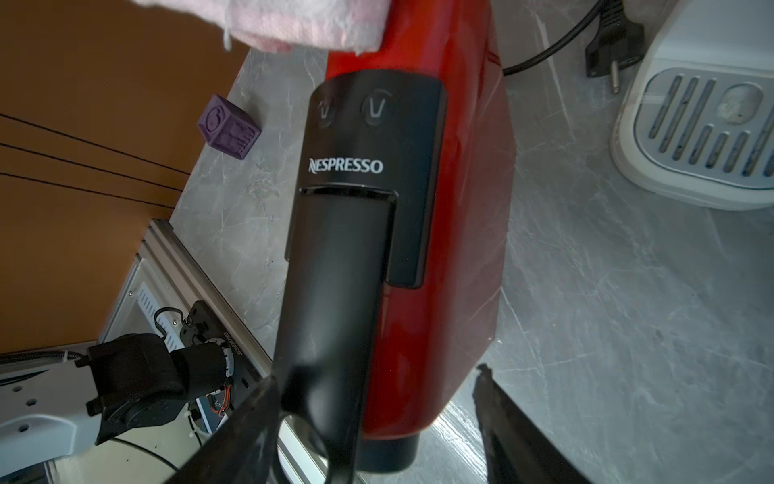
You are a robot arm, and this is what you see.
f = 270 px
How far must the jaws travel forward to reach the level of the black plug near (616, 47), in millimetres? 196
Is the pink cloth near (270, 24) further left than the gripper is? yes
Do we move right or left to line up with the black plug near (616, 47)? right
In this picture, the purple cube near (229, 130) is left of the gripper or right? left
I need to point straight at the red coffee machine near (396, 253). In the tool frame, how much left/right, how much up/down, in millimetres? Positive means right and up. 6, 41
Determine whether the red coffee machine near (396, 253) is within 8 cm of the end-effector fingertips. yes
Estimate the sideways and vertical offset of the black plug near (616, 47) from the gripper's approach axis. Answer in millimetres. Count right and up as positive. 190, 117
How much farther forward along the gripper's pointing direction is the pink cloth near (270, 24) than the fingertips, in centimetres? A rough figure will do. 5
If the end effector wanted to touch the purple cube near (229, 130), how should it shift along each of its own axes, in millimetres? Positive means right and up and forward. -218, 41, 351
